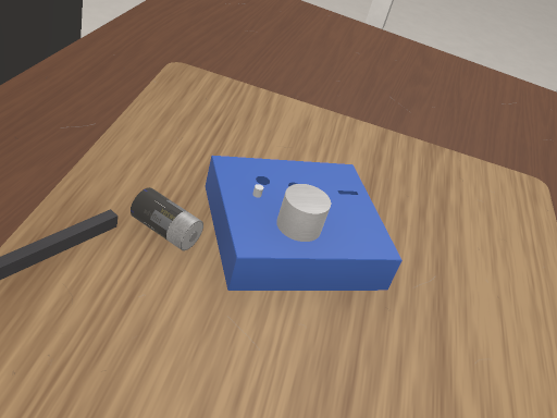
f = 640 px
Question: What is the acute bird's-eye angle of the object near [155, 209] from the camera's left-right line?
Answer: 34 deg

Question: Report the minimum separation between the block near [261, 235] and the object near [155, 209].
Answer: 13 mm

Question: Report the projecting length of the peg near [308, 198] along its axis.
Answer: 27 mm

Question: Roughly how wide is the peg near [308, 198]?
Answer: 34 mm

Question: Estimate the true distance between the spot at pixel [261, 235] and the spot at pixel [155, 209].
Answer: 81 mm

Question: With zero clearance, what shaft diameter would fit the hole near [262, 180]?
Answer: 12 mm

